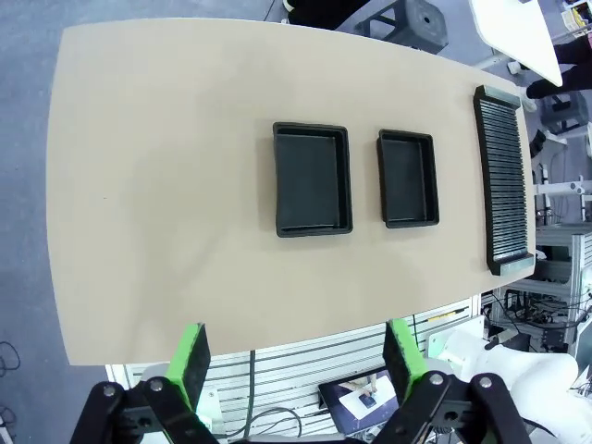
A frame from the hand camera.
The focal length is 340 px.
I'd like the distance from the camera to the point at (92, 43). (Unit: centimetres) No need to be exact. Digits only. 44
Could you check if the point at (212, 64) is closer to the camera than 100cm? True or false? True.
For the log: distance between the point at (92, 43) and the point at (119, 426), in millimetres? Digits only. 600
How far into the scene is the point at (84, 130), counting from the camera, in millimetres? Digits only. 448
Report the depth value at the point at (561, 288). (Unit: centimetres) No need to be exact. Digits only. 142
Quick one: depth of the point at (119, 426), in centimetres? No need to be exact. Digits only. 9
